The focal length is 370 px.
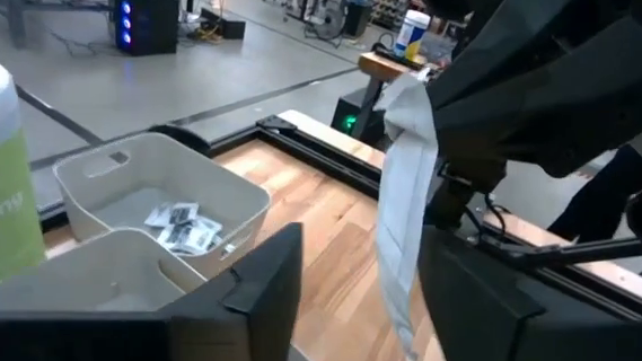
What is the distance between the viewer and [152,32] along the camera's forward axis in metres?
3.19

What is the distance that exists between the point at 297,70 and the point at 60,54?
2.10 meters

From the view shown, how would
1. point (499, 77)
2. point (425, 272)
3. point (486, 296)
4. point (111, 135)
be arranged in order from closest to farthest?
point (486, 296)
point (425, 272)
point (499, 77)
point (111, 135)

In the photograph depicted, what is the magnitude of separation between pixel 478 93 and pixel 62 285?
1.110 ft

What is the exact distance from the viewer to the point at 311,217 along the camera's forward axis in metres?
0.54

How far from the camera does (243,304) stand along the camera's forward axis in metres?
0.06

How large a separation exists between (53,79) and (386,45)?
223.3 centimetres

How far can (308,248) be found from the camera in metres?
0.48

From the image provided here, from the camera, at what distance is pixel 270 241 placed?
0.304ft

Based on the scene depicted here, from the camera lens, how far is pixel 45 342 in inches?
1.38

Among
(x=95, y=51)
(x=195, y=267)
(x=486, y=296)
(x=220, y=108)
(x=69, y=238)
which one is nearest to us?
(x=486, y=296)

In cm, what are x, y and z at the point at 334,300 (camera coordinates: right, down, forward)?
(1.6, 13.9, 42.2)

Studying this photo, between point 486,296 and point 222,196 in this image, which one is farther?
point 222,196

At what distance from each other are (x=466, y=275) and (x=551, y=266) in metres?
0.59

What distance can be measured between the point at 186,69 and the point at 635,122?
139.10 inches

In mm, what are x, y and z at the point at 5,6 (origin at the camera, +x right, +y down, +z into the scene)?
(-2327, -1284, 2734)

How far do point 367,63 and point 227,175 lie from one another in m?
1.33

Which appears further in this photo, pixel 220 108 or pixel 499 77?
pixel 220 108

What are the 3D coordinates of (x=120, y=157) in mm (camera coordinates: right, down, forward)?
(-240, -28, 441)

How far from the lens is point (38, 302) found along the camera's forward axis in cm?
28.7

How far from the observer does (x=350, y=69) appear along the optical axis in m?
4.62

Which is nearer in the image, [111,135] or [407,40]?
[407,40]

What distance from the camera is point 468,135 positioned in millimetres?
116
